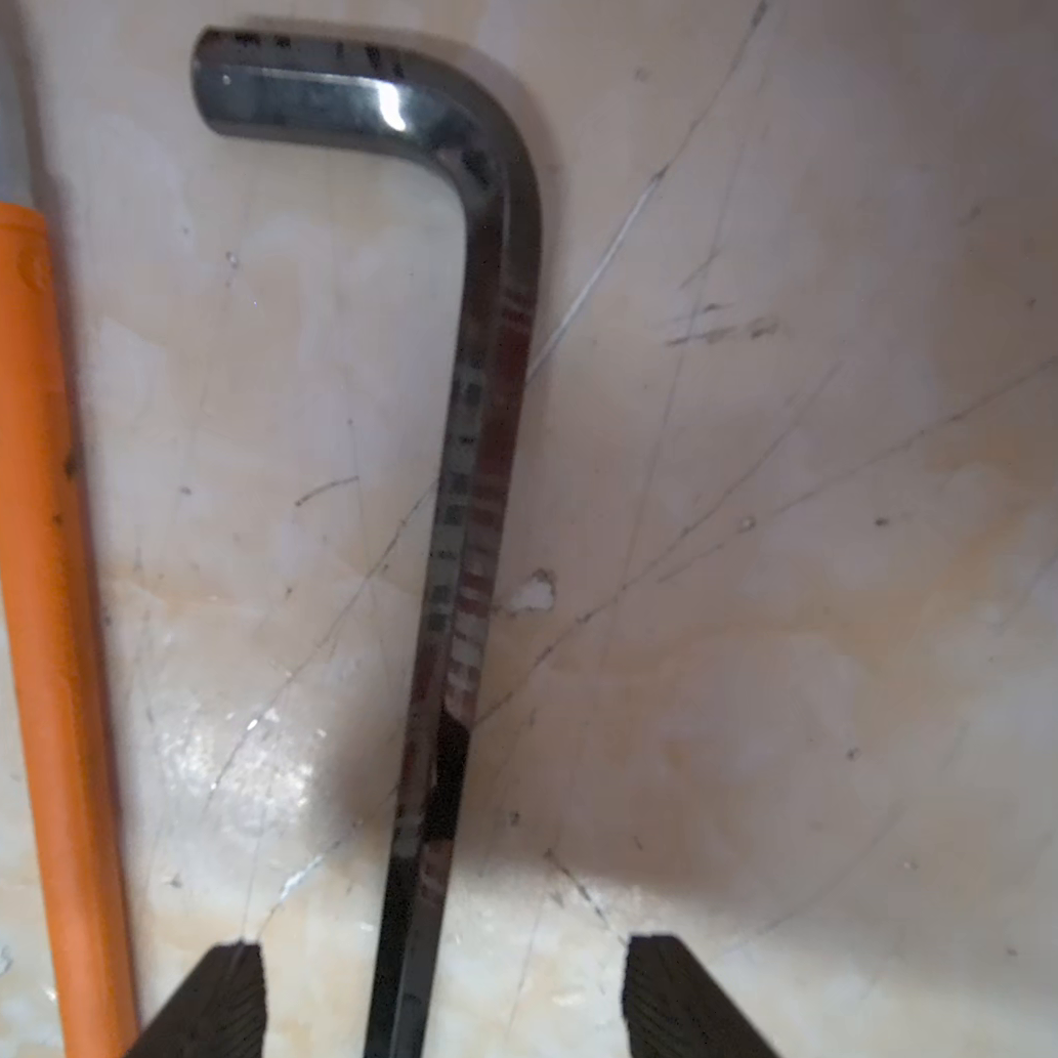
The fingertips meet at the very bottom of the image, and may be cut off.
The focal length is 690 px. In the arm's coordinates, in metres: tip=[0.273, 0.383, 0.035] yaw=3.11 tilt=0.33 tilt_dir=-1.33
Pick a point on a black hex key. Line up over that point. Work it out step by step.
Black hex key: at (498, 318)
Spot straight below the gripper: (443, 920)
Error right in the picture ≈ 0.007 m
Error up in the picture ≈ 0.087 m
Picture right, in the arm's axes = (cos(yaw), sin(yaw)) = (cos(3.11), sin(3.11)) = (-1.000, 0.032)
Picture up, in the arm's axes = (-sin(yaw), cos(yaw)) = (-0.032, -1.000)
Move = error right · picture right + error up · picture up = 0.007 · (-1.000, 0.032) + 0.087 · (-0.032, -1.000) = (-0.010, -0.087) m
Goal = tip + move = (0.273, 0.383) + (-0.010, -0.087) = (0.263, 0.296) m
Distance to move = √((-0.010)² + (-0.087)²) = 0.088 m
Already lined up (within 0.02 m)? 0.088 ≥ 0.02, so no
